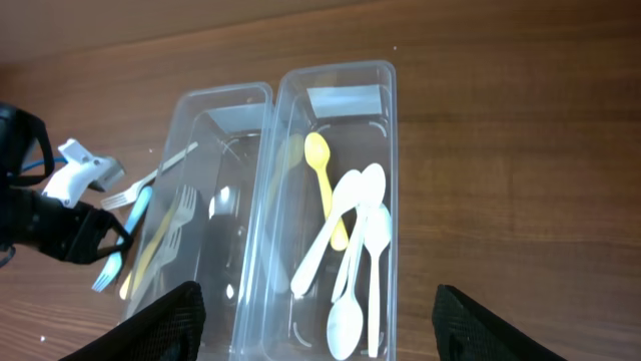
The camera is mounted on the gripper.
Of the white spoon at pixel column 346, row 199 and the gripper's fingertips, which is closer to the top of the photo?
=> The white spoon at pixel column 346, row 199
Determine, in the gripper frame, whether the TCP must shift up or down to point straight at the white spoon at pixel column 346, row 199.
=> Down
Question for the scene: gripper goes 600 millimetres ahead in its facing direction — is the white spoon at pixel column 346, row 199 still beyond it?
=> No
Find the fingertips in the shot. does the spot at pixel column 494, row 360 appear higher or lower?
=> Lower
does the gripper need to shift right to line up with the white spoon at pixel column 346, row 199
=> Yes
